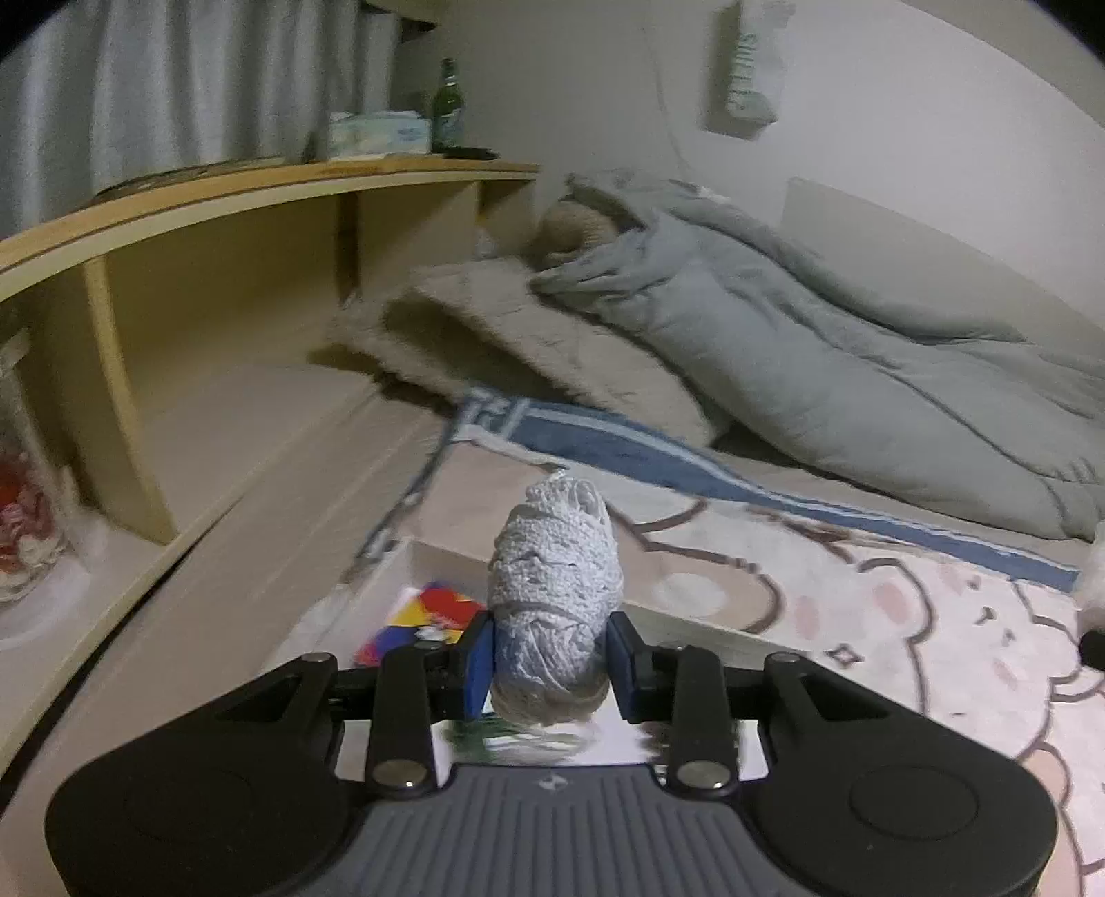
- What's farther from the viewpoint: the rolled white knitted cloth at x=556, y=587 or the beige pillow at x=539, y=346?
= beige pillow
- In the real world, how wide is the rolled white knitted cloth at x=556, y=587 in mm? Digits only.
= 39
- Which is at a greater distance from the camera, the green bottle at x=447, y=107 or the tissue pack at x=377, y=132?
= green bottle
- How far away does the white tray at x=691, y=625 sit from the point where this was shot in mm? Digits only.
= 348
